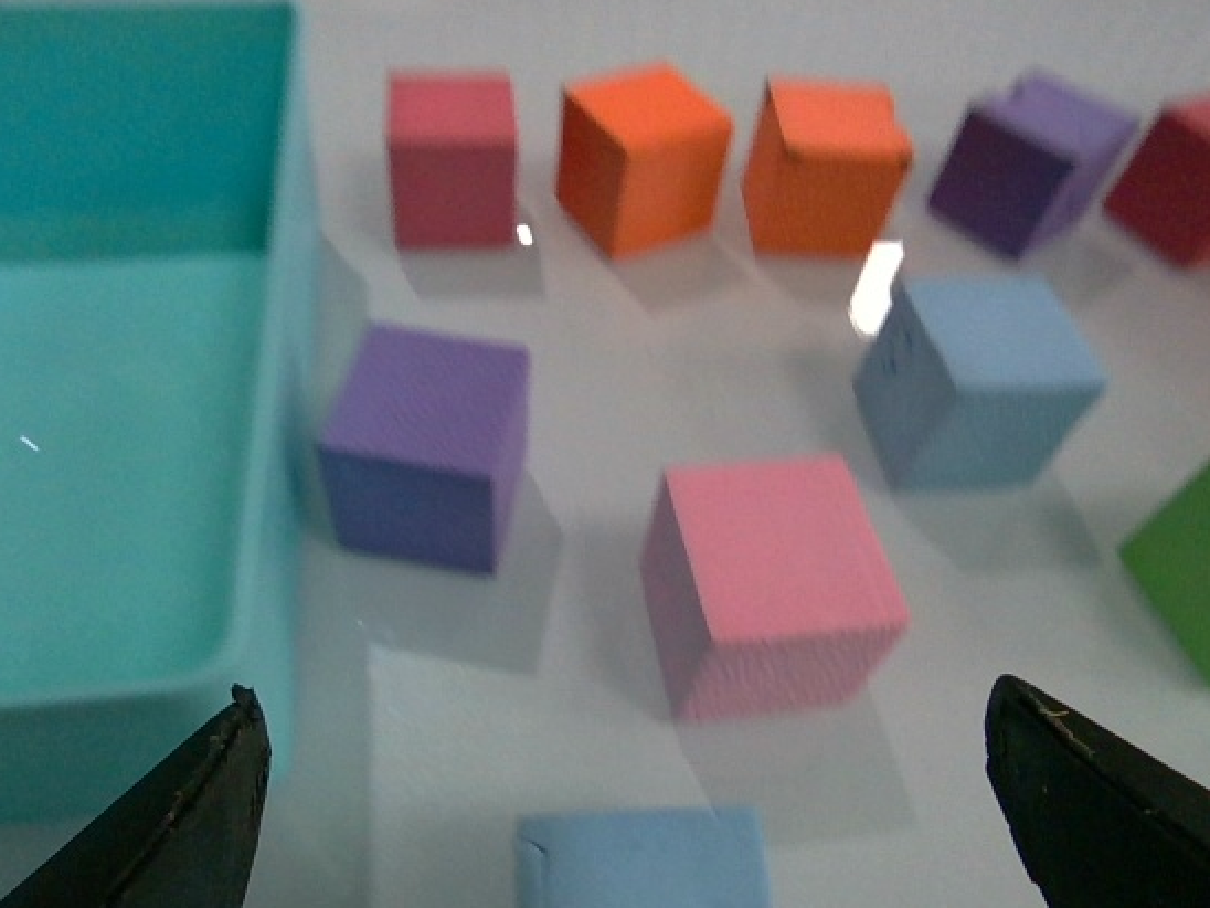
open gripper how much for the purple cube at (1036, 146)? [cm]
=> 8 cm
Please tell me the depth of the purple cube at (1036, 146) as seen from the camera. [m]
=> 0.41 m
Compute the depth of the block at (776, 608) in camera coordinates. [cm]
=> 24 cm
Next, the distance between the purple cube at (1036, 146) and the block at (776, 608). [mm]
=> 311 mm
